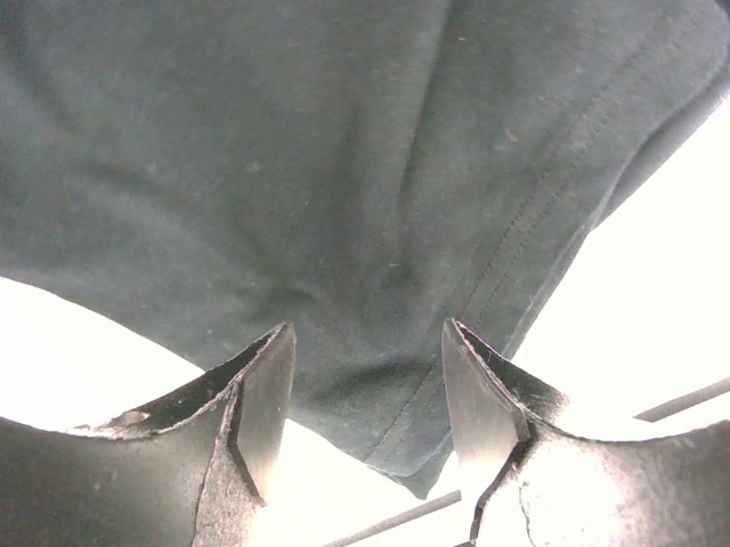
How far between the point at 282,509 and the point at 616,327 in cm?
21.6

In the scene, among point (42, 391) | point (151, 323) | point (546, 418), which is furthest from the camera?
point (42, 391)

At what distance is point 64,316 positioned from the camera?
0.198 meters

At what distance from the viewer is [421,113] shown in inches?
5.60

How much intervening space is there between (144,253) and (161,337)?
0.124 feet

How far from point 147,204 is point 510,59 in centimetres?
13.1

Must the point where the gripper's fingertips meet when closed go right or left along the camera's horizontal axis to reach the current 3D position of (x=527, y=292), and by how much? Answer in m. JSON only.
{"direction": "right", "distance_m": 0.057}

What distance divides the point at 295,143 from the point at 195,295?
0.071m

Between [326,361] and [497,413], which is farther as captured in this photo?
[326,361]

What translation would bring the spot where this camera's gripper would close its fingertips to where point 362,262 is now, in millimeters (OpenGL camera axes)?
(-2, 23, -15)

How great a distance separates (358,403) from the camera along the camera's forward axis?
180 millimetres

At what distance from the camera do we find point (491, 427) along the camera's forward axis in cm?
8.8

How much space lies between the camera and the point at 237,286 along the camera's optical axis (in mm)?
171

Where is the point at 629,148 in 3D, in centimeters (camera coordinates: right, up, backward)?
(8.1, 4.0, -14.0)

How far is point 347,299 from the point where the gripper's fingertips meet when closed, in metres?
0.025

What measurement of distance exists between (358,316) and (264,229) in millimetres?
48

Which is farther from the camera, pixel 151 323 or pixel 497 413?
pixel 151 323

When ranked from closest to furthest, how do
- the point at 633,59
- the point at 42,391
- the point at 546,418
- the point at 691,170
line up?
1. the point at 546,418
2. the point at 633,59
3. the point at 691,170
4. the point at 42,391

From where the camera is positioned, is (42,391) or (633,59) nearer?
(633,59)

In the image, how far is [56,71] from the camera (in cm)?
14.4

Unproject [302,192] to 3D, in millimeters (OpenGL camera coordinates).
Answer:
(-24, 29, -156)

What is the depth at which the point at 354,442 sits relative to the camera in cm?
18.9

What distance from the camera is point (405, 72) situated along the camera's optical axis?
5.37 inches

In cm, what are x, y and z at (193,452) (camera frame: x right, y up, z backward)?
(-2.6, -2.6, -6.5)

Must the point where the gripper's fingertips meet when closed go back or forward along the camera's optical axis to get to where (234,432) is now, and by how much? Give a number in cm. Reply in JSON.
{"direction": "back", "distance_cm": 6.5}

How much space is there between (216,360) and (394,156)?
4.33 inches

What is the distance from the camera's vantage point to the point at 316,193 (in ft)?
0.511
